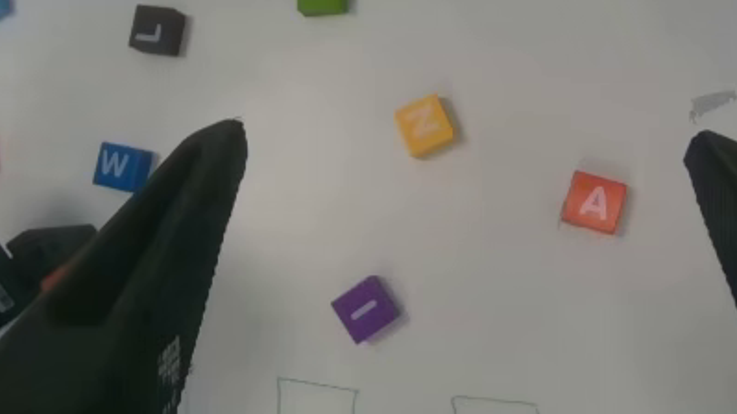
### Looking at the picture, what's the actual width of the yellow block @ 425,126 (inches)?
About 1.1 in

